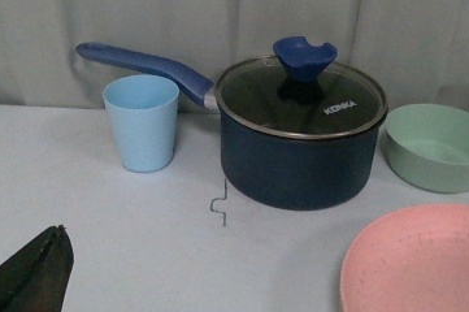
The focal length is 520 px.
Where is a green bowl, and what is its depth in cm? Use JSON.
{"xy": [439, 147], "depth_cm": 59.3}
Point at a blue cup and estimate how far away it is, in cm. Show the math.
Position in the image: (137, 94)
Endpoints: (140, 74), (140, 172)
Apparent size = 172 - 74 = 98 px
Physical size ≈ 10.4 cm
Distance = focal length · physical size / apparent size = 520 · 10.4 / 98 = 55.2 cm
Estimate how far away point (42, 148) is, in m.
0.586
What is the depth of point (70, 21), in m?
0.580
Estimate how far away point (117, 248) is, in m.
0.459
